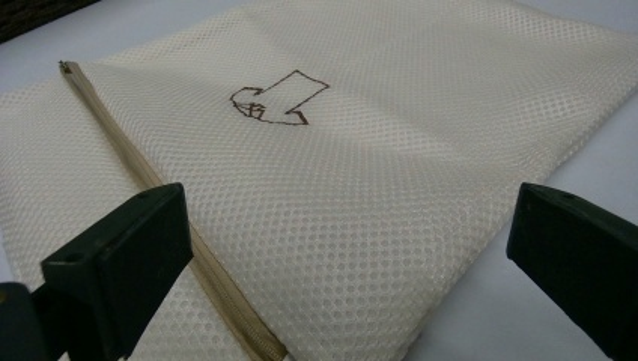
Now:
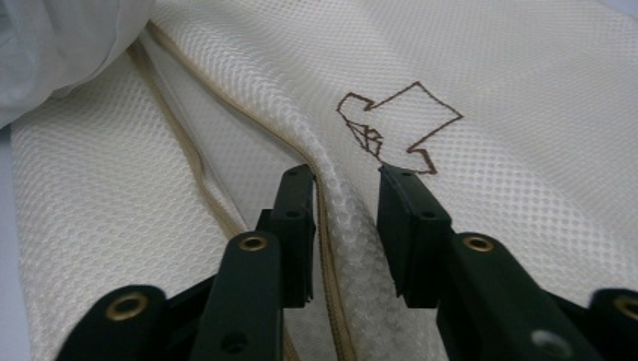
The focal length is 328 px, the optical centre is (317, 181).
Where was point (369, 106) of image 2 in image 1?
[258, 92]
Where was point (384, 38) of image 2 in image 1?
[272, 46]
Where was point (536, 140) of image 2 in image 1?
[388, 90]
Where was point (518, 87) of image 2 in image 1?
[377, 58]
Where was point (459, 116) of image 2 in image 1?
[327, 86]
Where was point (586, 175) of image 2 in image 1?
[426, 105]
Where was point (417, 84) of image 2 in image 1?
[296, 72]
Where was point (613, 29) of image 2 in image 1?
[453, 3]
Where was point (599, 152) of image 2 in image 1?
[439, 89]
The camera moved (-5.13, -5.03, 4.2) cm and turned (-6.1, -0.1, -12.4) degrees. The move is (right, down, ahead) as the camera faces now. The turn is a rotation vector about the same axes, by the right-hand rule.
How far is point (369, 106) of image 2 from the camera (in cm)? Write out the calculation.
Match in image 1: (258, 92)
Lens distortion: small
Corrected for the turn = (258, 92) rotated by (6.1, 0.1, 12.4) degrees = (281, 42)
Shift in x = 281 - 369 = -88 px
Pixels from centre = 281 - 317 = -36 px
Depth = (focal length × move right - pixels from centre × move ahead) / shift = (328 × (-5.13) - (-36) × 4.2) / (-88) = (-1682.64 - (-151.2)) / (-88) = -1531.44 / (-88) = 17.4 cm
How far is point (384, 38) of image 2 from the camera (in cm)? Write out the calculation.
Match in image 1: (272, 46)
Lens distortion: small
Corrected for the turn = (272, 46) rotated by (6.1, 0.1, 12.4) degrees = (306, -4)
Shift in x = 306 - 384 = -78 px
Pixels from centre = 306 - 317 = -11 px
Depth = (focal length × move right - pixels from centre × move ahead) / shift = (328 × (-5.13) - (-11) × 4.2) / (-78) = (-1682.64 - (-46.2)) / (-78) = -1636.44 / (-78) = 21.0 cm
